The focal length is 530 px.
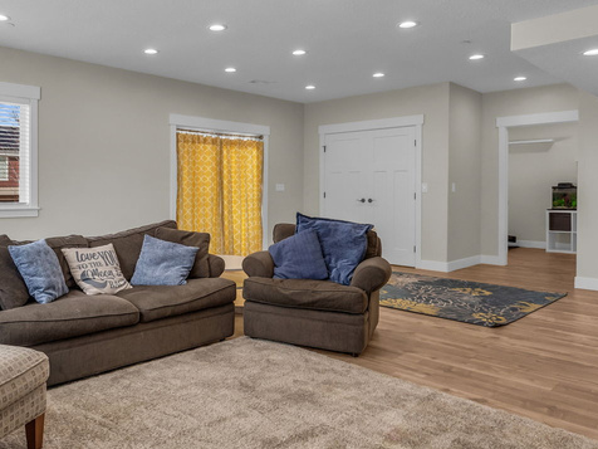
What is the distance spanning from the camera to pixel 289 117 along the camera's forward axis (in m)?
8.45

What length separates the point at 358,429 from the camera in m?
2.60

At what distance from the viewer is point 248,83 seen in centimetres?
706

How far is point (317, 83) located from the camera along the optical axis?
7.14m

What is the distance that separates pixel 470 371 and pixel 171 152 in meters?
4.39

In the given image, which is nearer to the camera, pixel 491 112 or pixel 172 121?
pixel 172 121

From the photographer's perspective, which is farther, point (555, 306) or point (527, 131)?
point (527, 131)

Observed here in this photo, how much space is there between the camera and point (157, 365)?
3.26 m

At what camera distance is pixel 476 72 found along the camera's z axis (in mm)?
6766

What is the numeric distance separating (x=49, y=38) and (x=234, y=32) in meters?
1.75

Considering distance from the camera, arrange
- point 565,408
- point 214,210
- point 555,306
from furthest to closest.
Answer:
point 214,210 > point 555,306 > point 565,408

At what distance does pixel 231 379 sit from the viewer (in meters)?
3.13

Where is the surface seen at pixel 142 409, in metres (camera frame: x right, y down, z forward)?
(-0.80, 0.93, 2.60)

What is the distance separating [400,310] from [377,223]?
299 centimetres

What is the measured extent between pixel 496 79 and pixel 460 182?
1.41 meters

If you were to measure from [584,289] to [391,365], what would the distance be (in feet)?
13.3

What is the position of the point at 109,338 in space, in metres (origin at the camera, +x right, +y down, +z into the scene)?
(-1.14, 0.68, 3.03)

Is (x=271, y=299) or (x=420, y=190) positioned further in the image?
(x=420, y=190)

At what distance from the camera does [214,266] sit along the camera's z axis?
4.07 m

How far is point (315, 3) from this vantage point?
4.06 m

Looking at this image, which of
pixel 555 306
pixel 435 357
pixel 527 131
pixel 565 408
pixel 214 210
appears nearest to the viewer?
pixel 565 408

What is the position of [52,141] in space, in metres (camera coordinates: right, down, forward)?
(-2.64, -0.88, 5.18)

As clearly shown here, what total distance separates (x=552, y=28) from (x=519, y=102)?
3.92 metres
